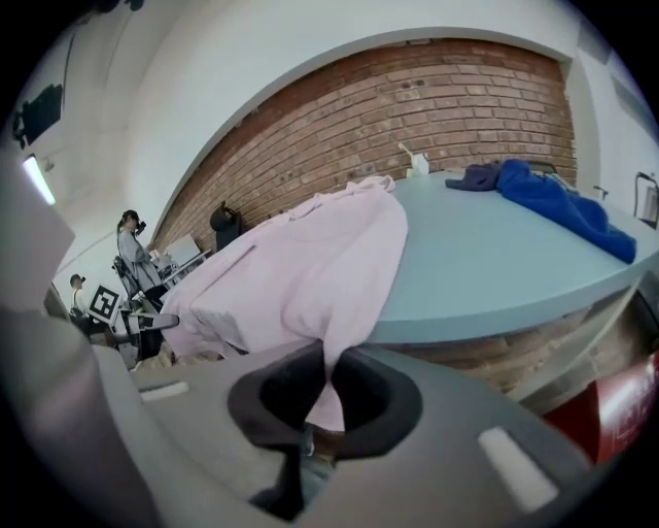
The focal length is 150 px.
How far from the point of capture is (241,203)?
3.376 ft

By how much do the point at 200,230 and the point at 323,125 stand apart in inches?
62.43

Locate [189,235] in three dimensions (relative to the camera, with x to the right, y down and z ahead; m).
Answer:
(-1.555, -0.306, 1.346)

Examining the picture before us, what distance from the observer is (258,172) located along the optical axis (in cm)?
86.5

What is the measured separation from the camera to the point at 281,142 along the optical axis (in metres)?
0.731

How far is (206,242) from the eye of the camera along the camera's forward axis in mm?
1426

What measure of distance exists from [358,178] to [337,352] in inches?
32.52

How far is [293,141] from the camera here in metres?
0.714

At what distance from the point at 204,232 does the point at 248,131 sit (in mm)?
1146

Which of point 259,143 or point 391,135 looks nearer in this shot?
point 391,135

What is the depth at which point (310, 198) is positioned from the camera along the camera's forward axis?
2.860 ft

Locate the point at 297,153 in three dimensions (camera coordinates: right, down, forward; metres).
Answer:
(-0.190, -0.612, 0.745)

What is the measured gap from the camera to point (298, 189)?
0.861 metres

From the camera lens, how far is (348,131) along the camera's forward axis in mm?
624

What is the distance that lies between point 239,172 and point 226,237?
1.565 ft

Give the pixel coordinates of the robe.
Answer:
[328,390]

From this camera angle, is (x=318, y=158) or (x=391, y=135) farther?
(x=318, y=158)

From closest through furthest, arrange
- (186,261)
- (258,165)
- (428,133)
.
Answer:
1. (428,133)
2. (258,165)
3. (186,261)
